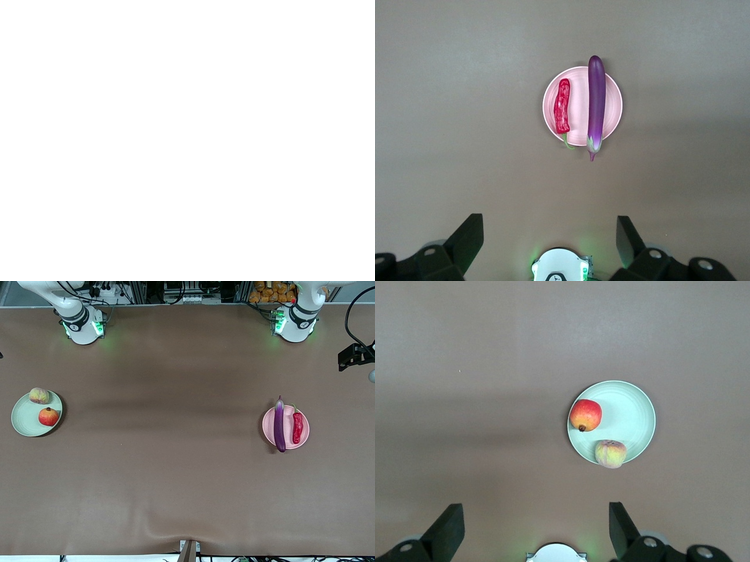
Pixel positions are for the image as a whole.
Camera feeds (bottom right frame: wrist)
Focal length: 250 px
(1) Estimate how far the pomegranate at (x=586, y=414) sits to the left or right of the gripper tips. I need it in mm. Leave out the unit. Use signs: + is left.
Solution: -89
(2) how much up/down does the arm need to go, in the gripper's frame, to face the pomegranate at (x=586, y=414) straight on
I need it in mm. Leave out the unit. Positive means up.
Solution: +21
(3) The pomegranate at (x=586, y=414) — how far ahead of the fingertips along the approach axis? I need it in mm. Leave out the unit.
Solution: 394
